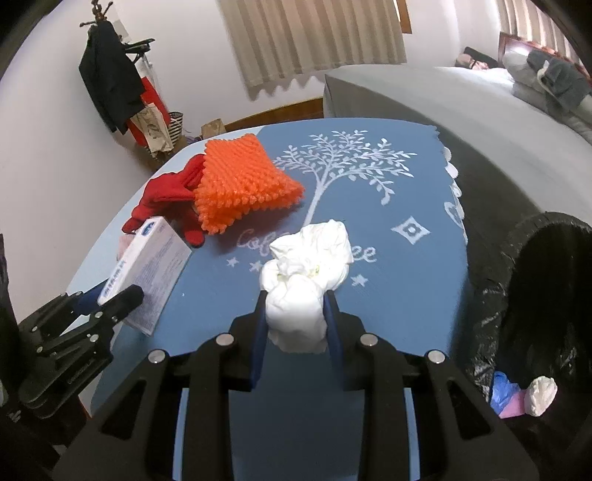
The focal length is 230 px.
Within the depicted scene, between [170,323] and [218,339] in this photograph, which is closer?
[218,339]

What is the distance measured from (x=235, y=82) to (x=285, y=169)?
193.0cm

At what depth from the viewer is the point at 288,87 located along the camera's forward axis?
1705 mm

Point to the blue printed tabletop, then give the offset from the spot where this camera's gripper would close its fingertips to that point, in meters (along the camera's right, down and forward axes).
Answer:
[407, 177], offset (0.121, -0.108, 0.094)

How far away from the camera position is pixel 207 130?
1.79m

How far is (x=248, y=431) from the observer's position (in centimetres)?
10.3

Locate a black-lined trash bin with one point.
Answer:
[536, 296]

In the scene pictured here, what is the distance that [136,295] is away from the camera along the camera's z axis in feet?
0.47

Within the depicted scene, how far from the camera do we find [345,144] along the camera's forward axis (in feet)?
0.99

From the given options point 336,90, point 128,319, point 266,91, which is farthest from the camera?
point 266,91

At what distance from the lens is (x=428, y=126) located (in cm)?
30.2

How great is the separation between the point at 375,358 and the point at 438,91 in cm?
95.3

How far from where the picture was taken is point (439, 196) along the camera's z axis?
0.20 metres

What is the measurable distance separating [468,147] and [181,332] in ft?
2.01

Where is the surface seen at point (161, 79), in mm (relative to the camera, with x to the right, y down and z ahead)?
(-1222, -1470, 1358)

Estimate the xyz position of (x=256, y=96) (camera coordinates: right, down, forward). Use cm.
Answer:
(-37.0, -132.9, 172.7)

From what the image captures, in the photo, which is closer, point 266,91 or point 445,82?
point 445,82

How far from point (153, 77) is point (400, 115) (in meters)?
2.04

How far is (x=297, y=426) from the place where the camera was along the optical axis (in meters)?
0.10

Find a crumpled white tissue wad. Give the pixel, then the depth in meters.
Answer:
[303, 282], 0.112 meters

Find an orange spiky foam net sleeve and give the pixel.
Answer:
[241, 181]
